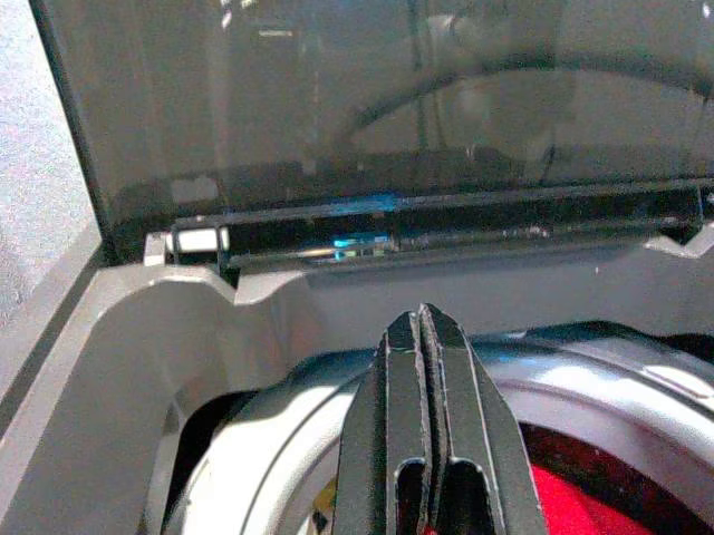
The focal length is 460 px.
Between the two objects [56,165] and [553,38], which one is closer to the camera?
[553,38]

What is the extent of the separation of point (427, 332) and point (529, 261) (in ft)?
0.705

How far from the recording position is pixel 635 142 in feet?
0.951

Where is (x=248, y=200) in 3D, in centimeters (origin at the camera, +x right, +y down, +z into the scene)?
(-6.4, -3.6, 25.8)

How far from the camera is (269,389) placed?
1.062ft

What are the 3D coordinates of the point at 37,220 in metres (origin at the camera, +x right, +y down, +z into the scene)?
(-0.286, -0.038, 0.399)

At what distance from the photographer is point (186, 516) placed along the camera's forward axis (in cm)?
26.0

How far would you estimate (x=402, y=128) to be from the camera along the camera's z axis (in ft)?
0.843

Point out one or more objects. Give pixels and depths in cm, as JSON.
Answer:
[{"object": "red garment", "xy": [569, 503], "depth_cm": 37.3}]

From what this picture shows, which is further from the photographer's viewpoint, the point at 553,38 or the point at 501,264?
the point at 501,264

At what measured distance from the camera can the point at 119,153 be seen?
0.230 m

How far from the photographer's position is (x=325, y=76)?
0.235m

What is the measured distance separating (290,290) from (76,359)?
110 mm

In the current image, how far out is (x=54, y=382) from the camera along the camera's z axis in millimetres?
176

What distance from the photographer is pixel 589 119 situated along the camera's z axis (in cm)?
27.7

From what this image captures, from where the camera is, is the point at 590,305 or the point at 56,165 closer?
the point at 590,305

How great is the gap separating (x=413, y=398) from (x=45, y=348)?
0.180 metres
